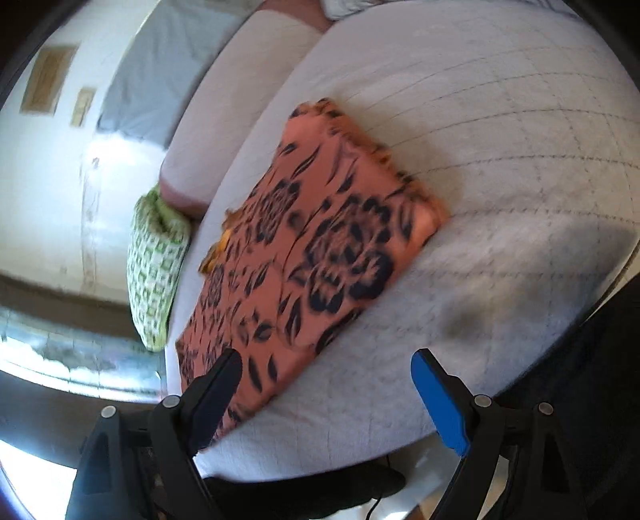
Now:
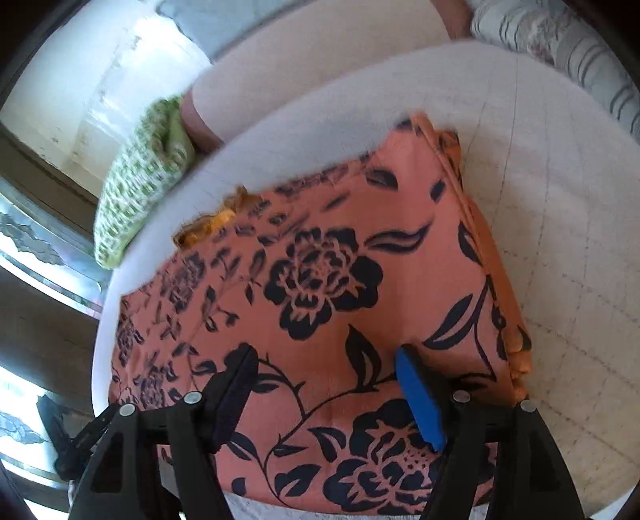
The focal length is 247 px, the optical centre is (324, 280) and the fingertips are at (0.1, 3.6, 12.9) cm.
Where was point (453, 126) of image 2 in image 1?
[330, 93]
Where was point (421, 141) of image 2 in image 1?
[305, 117]
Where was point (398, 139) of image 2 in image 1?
[291, 124]
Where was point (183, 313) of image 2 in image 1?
[219, 301]
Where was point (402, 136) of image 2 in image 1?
[293, 121]
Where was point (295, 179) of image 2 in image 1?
[257, 183]
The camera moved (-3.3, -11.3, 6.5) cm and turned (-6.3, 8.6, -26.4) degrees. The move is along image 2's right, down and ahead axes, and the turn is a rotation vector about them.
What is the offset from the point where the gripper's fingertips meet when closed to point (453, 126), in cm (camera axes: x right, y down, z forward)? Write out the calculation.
Same point in image 1: (330, 93)
Lens distortion: too large to triangulate
Estimated depth ≈ 17.8 cm
Right of the camera ≈ 12.4 cm
Down from the camera ≈ -14.8 cm
Offset = (right, down, depth) - fingertips = (12.4, -14.8, 17.8) - (0.1, 3.6, 12.9) = (12.3, -18.4, 4.9) cm
If I closed now, would that point be between the fingertips? no
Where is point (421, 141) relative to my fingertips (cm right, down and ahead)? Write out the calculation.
Same point in image 1: (305, 117)
Lens distortion: too large to triangulate
Estimated depth ≈ 14.5 cm
Right of the camera ≈ 6.9 cm
Down from the camera ≈ -9.9 cm
Offset = (right, down, depth) - fingertips = (6.9, -9.9, 14.5) - (0.1, 3.6, 12.9) = (6.8, -13.5, 1.6) cm
If I closed now, would that point be between the fingertips? no
